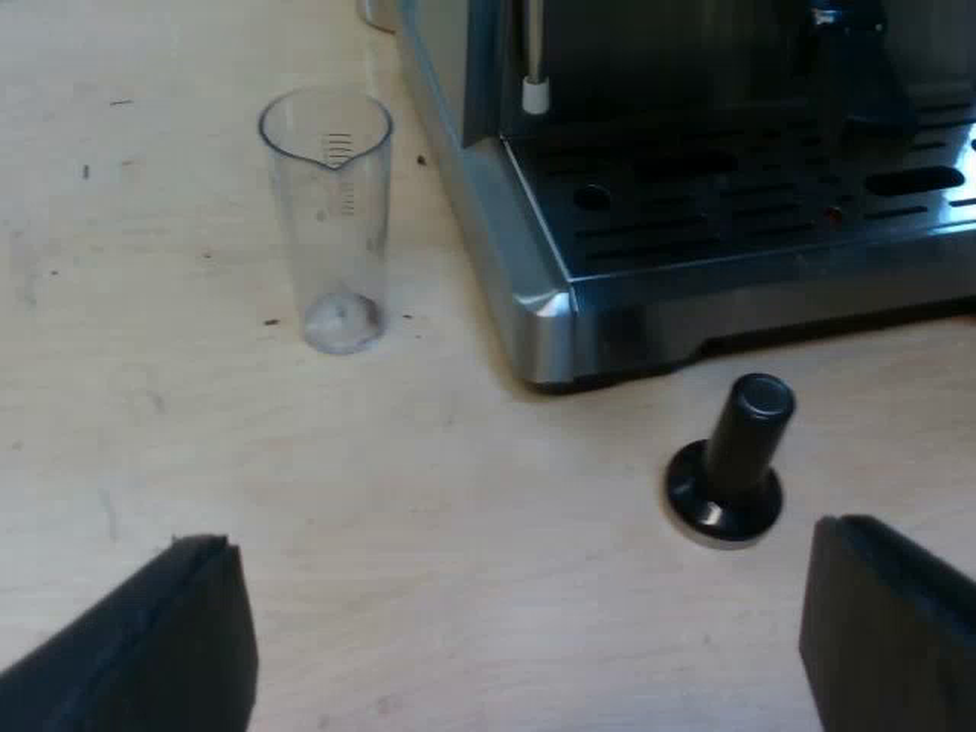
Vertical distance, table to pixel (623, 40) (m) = 0.105
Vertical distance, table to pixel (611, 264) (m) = 0.056
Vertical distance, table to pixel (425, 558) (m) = 0.000
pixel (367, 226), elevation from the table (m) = 0.074
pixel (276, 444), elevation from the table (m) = 0.000
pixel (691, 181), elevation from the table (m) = 0.056
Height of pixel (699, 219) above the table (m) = 0.056
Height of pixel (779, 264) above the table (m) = 0.055
